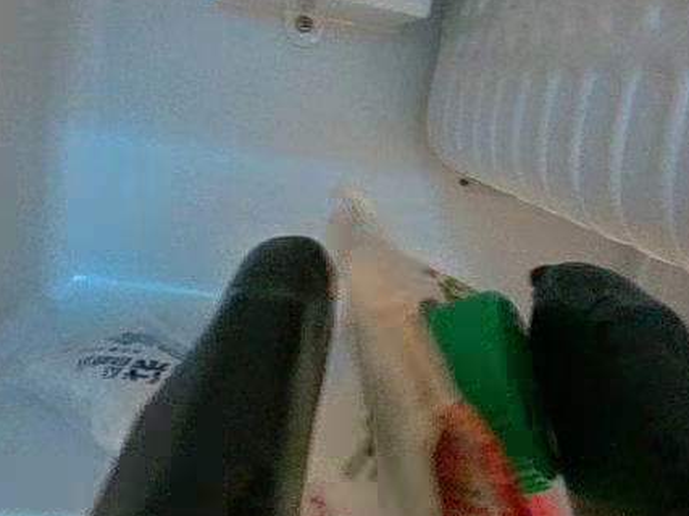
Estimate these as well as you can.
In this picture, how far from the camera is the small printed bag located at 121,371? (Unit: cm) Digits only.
24.3
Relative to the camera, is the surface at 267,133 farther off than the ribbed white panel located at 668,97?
yep
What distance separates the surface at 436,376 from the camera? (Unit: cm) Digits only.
7.8
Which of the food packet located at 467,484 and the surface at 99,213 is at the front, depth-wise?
food packet located at 467,484
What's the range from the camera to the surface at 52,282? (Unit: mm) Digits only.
274
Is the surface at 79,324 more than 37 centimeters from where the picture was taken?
nope
